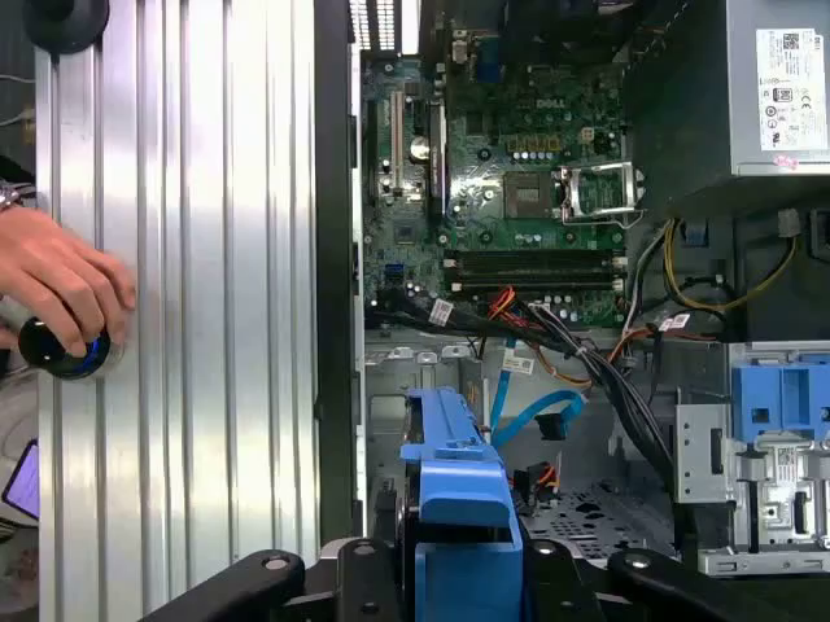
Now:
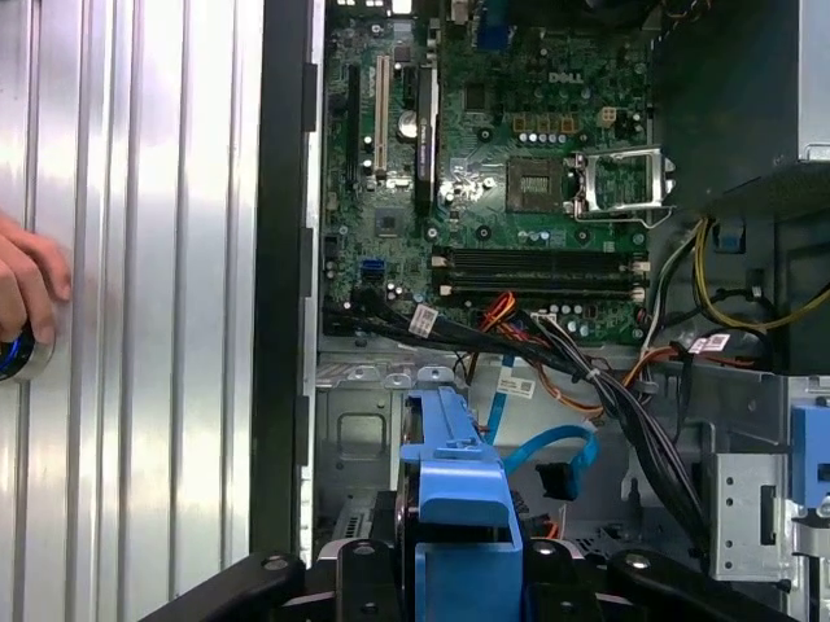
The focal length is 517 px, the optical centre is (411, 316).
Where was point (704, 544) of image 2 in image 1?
[671, 479]
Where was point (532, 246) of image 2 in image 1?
[527, 247]
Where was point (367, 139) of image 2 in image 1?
[385, 162]
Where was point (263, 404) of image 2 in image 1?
[326, 379]
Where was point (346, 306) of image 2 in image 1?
[373, 303]
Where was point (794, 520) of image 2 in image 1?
[737, 454]
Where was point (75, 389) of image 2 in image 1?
[143, 383]
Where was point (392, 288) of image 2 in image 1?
[411, 287]
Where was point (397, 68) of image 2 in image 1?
[408, 100]
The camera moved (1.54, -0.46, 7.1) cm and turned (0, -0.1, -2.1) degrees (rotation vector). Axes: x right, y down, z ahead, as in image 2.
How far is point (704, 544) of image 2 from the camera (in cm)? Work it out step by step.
Match in image 1: (671, 479)
Lens distortion: small
Without the rotation = (671, 479) rotated by (0, 0.1, 2.1) degrees = (666, 489)
Parallax in y = 489 - 544 = -55 px
Pixels from centre = 489 - 316 = 173 px
Depth = (focal length × move down - pixels from centre × move ahead) / parallax = (517 × (-0.46) - 173 × 7.1) / (-55) = (-237.82 - 1228.3) / (-55) = -1466.12 / (-55) = 26.7 cm
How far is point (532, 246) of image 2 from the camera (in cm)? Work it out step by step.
Match in image 1: (527, 247)
Lens distortion: small
Without the rotation = (527, 247) rotated by (0, 0.1, 2.1) degrees = (530, 251)
Parallax in y = 251 - 246 = 5 px, too small to triangulate
Depth ≈ 38.8 cm
